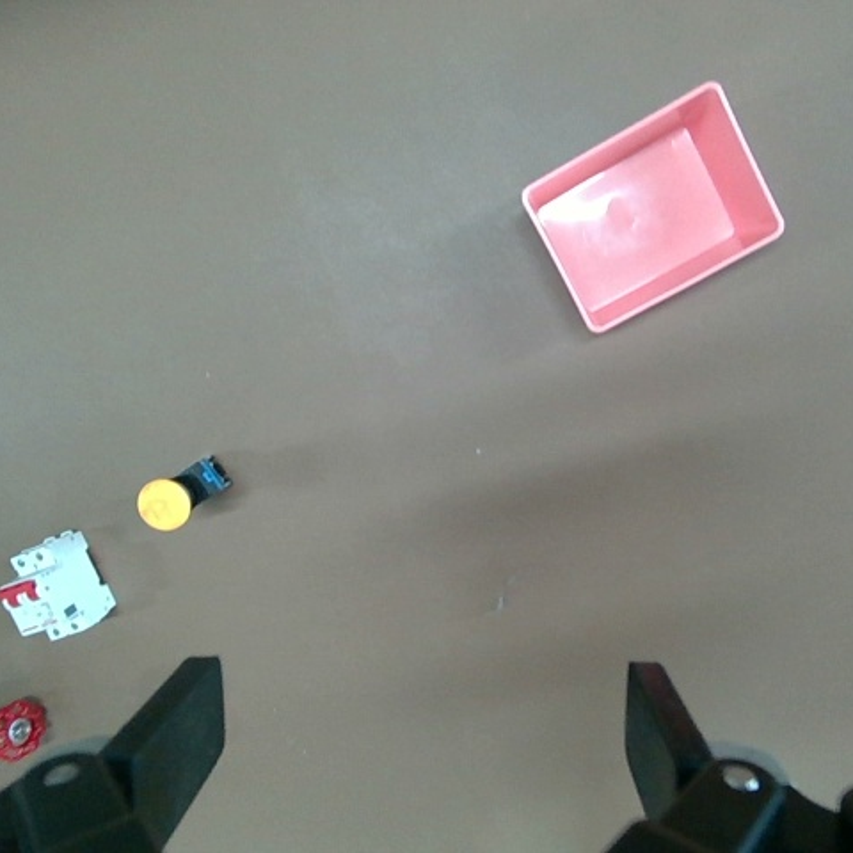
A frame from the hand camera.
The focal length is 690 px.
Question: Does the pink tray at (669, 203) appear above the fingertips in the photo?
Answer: Yes

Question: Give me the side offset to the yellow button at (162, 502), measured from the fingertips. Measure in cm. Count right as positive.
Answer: -20.4

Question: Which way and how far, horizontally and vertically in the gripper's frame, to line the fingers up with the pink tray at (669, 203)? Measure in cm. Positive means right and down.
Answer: [15.9, -18.7]

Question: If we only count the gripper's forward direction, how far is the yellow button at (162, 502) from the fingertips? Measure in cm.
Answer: 31.1

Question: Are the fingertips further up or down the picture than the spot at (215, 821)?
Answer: Up

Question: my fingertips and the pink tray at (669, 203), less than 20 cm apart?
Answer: No

